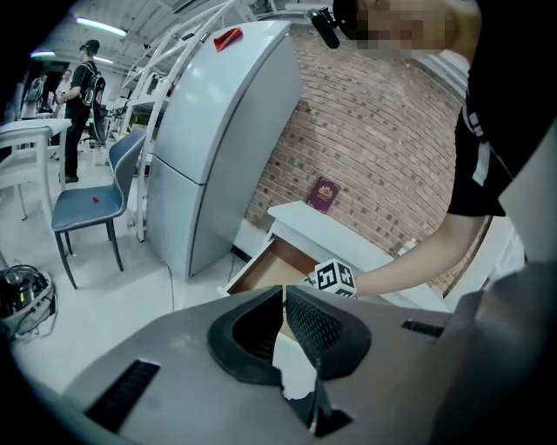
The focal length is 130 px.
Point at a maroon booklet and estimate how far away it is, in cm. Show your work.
Position in the image: (322, 195)
Edges: (312, 188), (334, 201)
Size in the image = sqrt((334 - 312)**2 + (201 - 188)**2) = 26 px
Physical size ~ 17.1 cm
Distance = focal length * physical size / size in the image = 130 * 17.1 / 26 = 85.5 cm
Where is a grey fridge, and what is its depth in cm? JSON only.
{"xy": [210, 131], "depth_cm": 40.3}
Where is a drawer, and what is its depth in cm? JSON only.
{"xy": [262, 270], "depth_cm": 51.3}
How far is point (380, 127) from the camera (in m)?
0.666
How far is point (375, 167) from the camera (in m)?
0.748
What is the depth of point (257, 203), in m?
1.070
